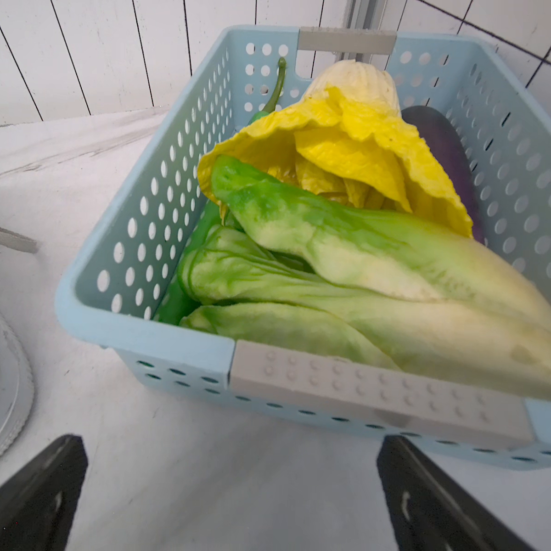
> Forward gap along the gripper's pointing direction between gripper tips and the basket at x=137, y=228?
7.8 centimeters
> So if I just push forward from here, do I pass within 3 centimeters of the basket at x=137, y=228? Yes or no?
No
